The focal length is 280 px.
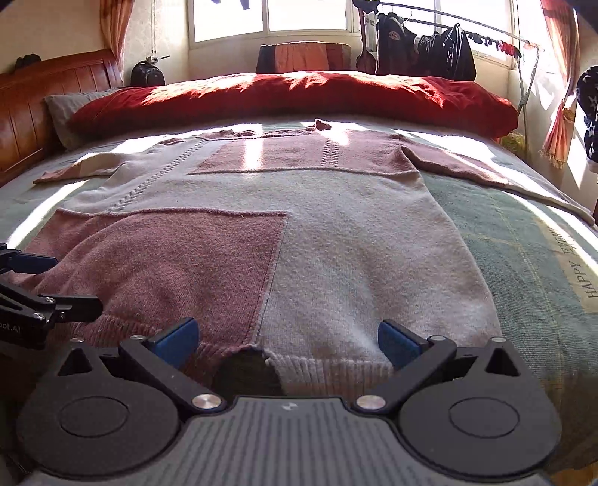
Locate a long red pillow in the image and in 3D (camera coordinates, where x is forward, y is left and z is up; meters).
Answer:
(292, 97), at (0.730, -0.007, 0.469)

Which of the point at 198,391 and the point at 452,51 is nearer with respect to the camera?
the point at 198,391

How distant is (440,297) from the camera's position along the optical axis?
0.154 metres

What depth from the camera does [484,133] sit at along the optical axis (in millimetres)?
676

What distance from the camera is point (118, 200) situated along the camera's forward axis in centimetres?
28.0

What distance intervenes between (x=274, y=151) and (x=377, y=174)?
157mm

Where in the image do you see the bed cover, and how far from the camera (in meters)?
(523, 239), 0.207 meters

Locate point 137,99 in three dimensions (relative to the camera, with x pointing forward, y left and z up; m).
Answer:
(0.873, 0.613, 0.636)

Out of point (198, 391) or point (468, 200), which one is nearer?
point (198, 391)

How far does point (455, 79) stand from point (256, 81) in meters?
1.318

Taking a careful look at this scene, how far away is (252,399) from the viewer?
0.193ft

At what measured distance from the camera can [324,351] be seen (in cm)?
13.6

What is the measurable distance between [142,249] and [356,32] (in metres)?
2.637

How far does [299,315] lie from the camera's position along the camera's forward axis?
0.155 m

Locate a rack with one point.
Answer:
(450, 28)

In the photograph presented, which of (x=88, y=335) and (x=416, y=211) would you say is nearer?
(x=88, y=335)

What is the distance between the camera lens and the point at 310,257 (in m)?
0.190

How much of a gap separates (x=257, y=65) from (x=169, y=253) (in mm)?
2012

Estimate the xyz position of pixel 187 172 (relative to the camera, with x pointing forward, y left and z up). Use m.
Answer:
(0.331, 0.131, 0.108)

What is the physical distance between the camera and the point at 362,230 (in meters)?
0.212

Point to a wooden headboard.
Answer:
[22,111]
